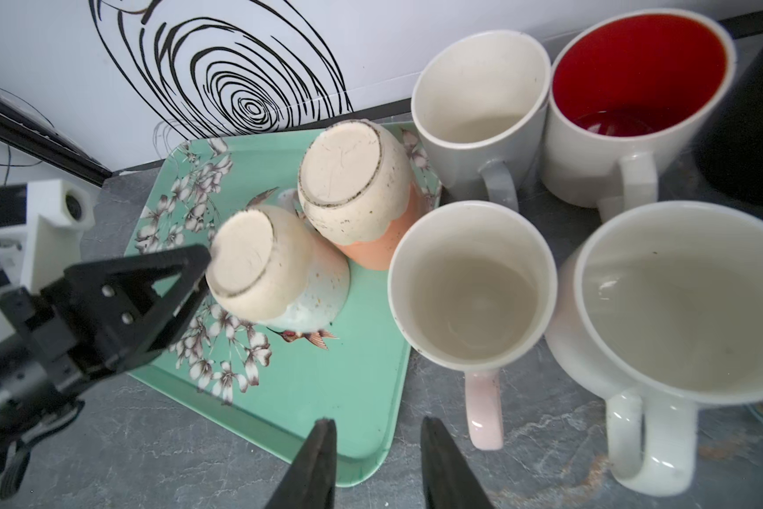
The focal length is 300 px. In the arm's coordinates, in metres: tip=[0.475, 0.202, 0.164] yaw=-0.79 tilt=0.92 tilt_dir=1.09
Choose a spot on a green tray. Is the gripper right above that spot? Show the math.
Green tray: at (330, 391)
Spot straight below the gripper: (453, 414)
Gap right in the image ≈ -0.106 m
Gap up in the image ≈ 0.015 m
Image right, in the arm's axes = (cos(yaw), sin(yaw)) = (cos(-0.79), sin(-0.79)) = (0.704, -0.710)
Image up, in the arm's axes = (-sin(yaw), cos(yaw)) = (0.710, 0.704)
Move = gap right * image right + gap up * image up = -0.106 * (0.704, -0.710) + 0.015 * (0.710, 0.704) = (-0.064, 0.086) m
New position = tip + move = (0.475, 0.202) + (-0.064, 0.086) = (0.411, 0.288) m
Distance to move = sqrt((-0.064)^2 + 0.086^2) = 0.107 m
Lined up (within 0.02 m)? 0.107 >= 0.02, so no
